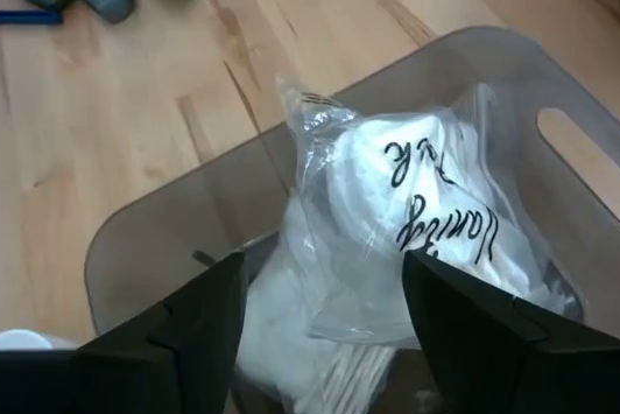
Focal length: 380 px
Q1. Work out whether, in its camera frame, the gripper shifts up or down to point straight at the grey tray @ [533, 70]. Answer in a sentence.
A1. To point straight at the grey tray @ [533, 70], the robot's hand shifts in its camera picture up.

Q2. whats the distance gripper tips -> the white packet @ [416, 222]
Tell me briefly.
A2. The white packet @ [416, 222] sits 4.1 cm from the gripper's fingertips.

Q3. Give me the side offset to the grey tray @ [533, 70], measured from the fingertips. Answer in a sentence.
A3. To line the gripper up with the grey tray @ [533, 70], it needs to move 8.0 cm to the right.

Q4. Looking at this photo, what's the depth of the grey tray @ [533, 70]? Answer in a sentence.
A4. The image puts the grey tray @ [533, 70] at a depth of 14.4 cm.

